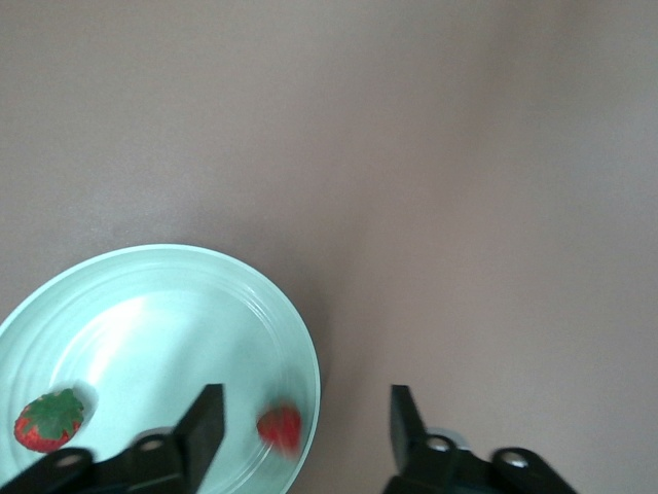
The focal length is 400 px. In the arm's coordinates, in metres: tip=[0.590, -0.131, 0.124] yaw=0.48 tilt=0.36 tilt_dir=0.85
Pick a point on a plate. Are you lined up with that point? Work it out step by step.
Plate: at (154, 309)
Spot straight below the gripper: (260, 347)
Offset right in the image: about -0.069 m
Offset up in the image: about 0.030 m
Image right, in the arm's axes = (cos(yaw), sin(yaw)) = (cos(0.48), sin(0.48)) = (0.887, 0.462)
Image up, in the arm's axes = (-sin(yaw), cos(yaw)) = (-0.462, 0.887)
Move = offset right * image right + offset up * image up = -0.069 * (0.887, 0.462) + 0.030 * (-0.462, 0.887) = (-0.075, -0.005) m
Target = tip + move = (0.590, -0.131) + (-0.075, -0.005) = (0.515, -0.136) m
Length of the move = sqrt((-0.075)^2 + (-0.005)^2) = 0.075 m
Lined up (within 0.02 m)? 0.075 >= 0.02, so no
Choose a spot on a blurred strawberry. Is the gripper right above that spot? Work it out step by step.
Blurred strawberry: at (278, 426)
Spot straight below the gripper: (260, 347)
Offset right in the image: about 0.010 m
Offset up in the image: about -0.052 m
Image right, in the arm's axes = (cos(yaw), sin(yaw)) = (cos(0.48), sin(0.48)) = (0.887, 0.462)
Image up, in the arm's axes = (-sin(yaw), cos(yaw)) = (-0.462, 0.887)
Move = offset right * image right + offset up * image up = 0.010 * (0.887, 0.462) + (-0.052) * (-0.462, 0.887) = (0.033, -0.042) m
Target = tip + move = (0.590, -0.131) + (0.033, -0.042) = (0.623, -0.173) m
Length of the move = sqrt(0.033^2 + (-0.042)^2) = 0.053 m
Lined up (within 0.02 m)? 0.053 >= 0.02, so no
